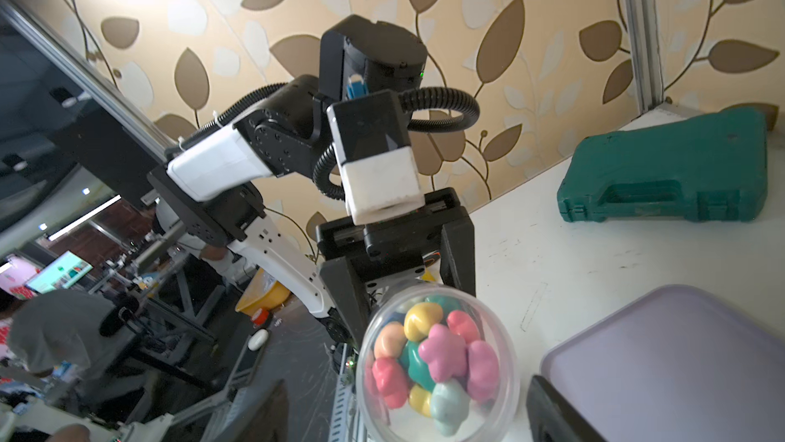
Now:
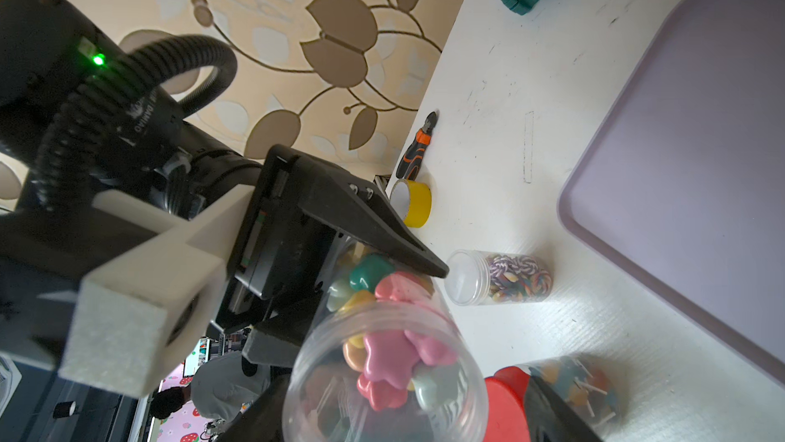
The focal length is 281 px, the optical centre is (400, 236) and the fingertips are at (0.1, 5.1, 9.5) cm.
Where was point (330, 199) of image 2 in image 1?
[462, 239]
